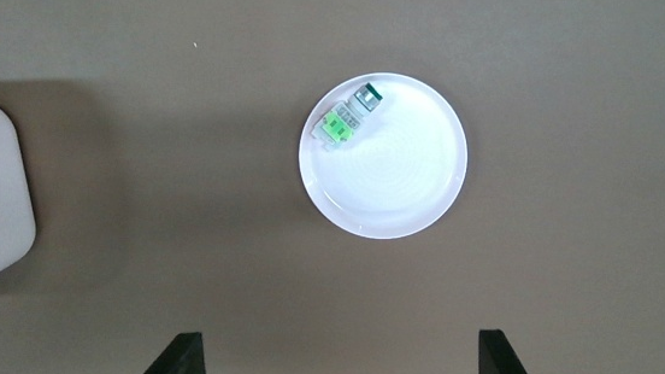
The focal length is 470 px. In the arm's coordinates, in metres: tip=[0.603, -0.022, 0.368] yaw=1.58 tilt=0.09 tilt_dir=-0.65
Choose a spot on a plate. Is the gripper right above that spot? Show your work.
Plate: pixel (389, 182)
Going straight down, the gripper lands at: (378, 161)
Offset right in the picture ≈ 0.013 m
Offset up in the picture ≈ -0.025 m
Picture right, in the arm's axes = (cos(yaw), sin(yaw)) = (cos(1.58), sin(1.58)) = (-0.009, 1.000)
Picture up, in the arm's axes = (-sin(yaw), cos(yaw)) = (-1.000, -0.009)
Move = offset right * picture right + offset up * picture up = 0.013 * (-0.009, 1.000) + (-0.025) * (-1.000, -0.009) = (0.025, 0.013) m
Goal = tip + move = (0.603, -0.022) + (0.025, 0.013) = (0.628, -0.009) m
Distance to move = sqrt(0.025^2 + 0.013^2) = 0.028 m
Lined up (within 0.02 m)? 0.028 >= 0.02, so no
